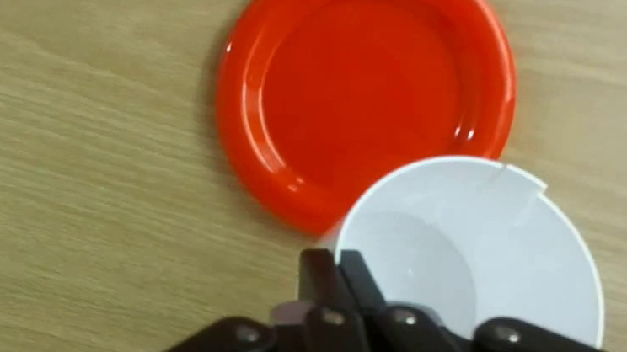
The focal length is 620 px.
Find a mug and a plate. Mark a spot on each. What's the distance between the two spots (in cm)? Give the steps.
Mug: at (515, 257), depth: about 19.4 cm
Plate: at (360, 81), depth: about 29.3 cm
Gap in the image plane: about 8.2 cm
Depth gap = 29.3 - 19.4 = 9.9 cm
Straight-line distance = sqrt(gap in the image plane^2 + depth gap^2) = sqrt(8.2^2 + 9.9^2) = 12.9 cm
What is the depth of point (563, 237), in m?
0.183
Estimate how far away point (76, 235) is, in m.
0.329
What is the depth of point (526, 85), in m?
0.285
